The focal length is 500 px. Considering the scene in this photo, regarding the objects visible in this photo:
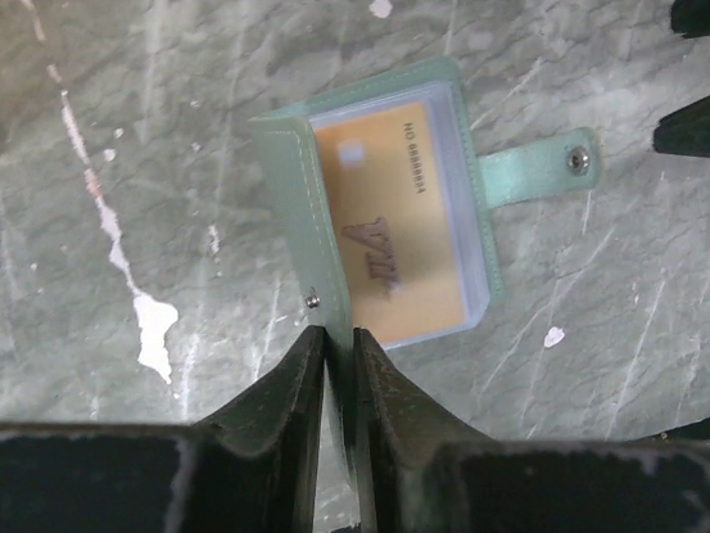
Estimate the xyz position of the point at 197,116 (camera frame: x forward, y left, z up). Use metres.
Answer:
(0.182, 0.057, 0.055)

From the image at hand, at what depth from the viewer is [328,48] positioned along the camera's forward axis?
7.22 inches

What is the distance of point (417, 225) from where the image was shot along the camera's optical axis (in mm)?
188

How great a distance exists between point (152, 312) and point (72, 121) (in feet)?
0.250

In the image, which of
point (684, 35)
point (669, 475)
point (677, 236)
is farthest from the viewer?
point (677, 236)

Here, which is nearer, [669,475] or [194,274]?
[669,475]

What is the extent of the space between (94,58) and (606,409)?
0.892 ft

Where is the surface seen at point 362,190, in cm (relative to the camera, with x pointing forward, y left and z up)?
(18.0, -0.3, 2.7)

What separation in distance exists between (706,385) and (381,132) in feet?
0.721

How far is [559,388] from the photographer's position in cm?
24.4

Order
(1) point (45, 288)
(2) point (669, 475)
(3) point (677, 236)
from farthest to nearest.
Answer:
1. (3) point (677, 236)
2. (1) point (45, 288)
3. (2) point (669, 475)

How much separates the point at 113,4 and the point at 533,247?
186mm

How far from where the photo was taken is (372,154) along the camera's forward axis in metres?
0.177

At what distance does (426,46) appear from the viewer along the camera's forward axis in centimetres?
18.9

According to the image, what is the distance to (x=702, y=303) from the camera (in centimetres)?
24.5

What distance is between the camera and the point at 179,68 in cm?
17.6

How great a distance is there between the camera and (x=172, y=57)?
17.5 cm

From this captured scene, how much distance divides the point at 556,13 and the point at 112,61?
6.49 inches

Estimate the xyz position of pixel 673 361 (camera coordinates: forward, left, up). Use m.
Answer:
(0.252, -0.159, -0.048)

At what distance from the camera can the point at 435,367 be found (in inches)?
8.99

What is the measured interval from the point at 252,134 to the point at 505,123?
100mm

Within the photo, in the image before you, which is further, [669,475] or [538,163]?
[538,163]

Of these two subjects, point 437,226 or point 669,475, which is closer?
point 669,475
